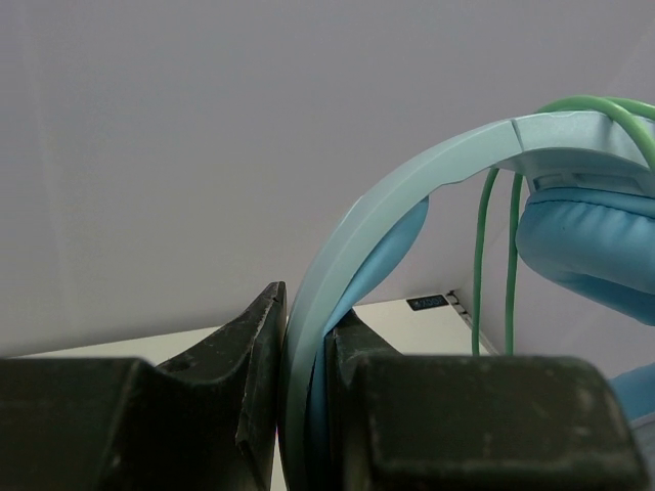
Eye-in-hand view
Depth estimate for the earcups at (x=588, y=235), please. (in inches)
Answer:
4.6 in
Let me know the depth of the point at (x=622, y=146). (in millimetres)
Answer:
105 mm
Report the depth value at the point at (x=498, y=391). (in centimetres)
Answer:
3.2 cm
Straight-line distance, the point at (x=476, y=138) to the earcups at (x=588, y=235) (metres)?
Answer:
0.050 m
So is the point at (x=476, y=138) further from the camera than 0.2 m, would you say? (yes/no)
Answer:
no
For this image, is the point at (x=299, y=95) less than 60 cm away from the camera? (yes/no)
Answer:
yes
